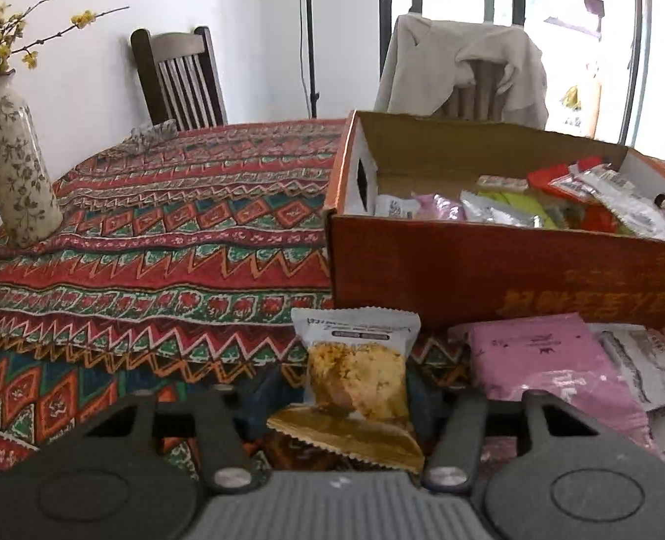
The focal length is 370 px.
the yellow cookie packet at (357, 381) or the orange cardboard box at (517, 277) in front = yellow cookie packet
camera range to the spot at (318, 461) (centimetres) = 13.9
Euclidean the yellow cookie packet at (357, 381)–the spot at (489, 382) (centimetres) = 5.3
spatial distance the orange cardboard box at (517, 277) to the spot at (116, 42) (centimetres) = 81.2
the spot at (557, 37) to the spot at (318, 461) straight line (centimetres) = 407.7
the spot at (49, 428) distance from lens (centimetres) = 14.1
